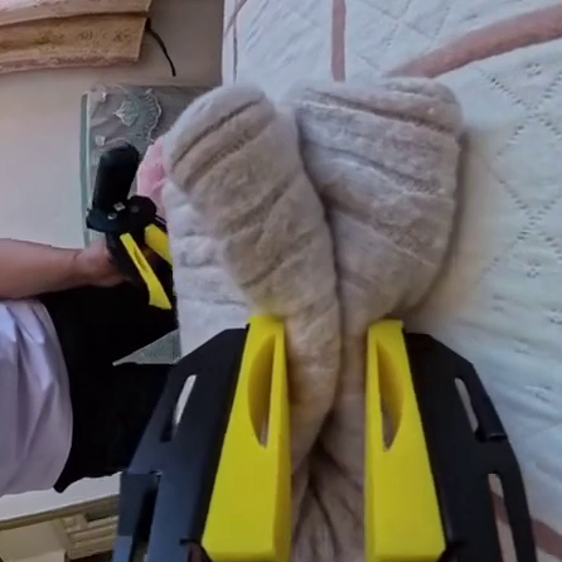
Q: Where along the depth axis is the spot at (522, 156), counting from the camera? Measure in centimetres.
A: 7.9 centimetres
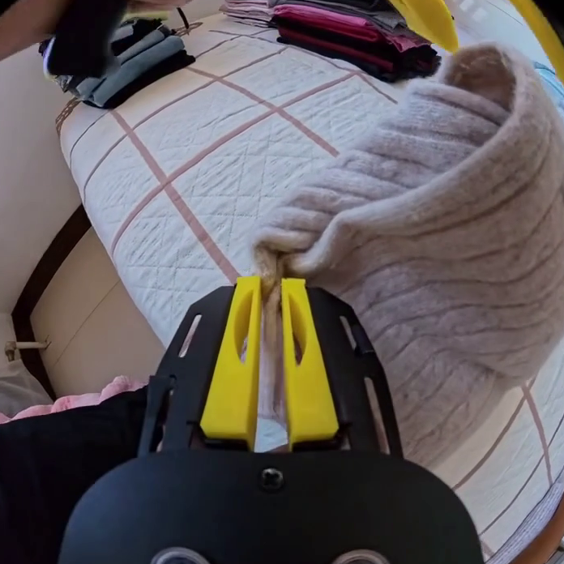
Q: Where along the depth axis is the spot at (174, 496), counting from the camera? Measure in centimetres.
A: 3.3 centimetres
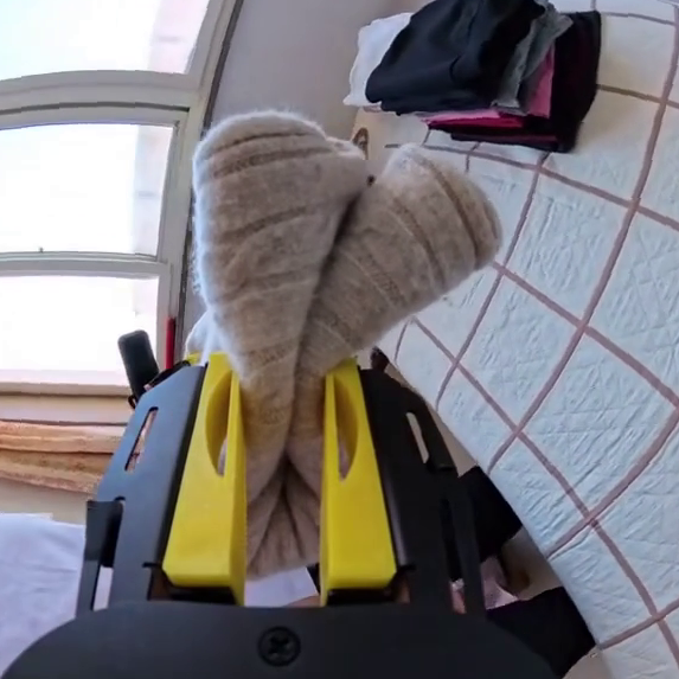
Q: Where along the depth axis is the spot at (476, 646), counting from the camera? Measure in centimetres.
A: 3.8 centimetres
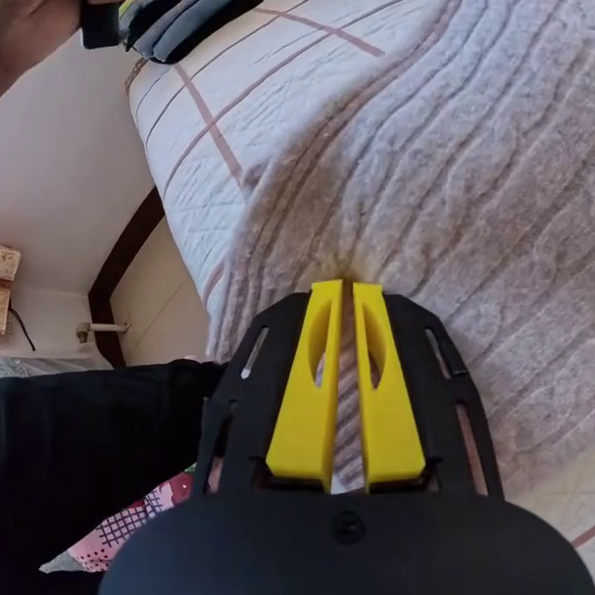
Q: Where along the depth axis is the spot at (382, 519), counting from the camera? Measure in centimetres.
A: 4.0 centimetres
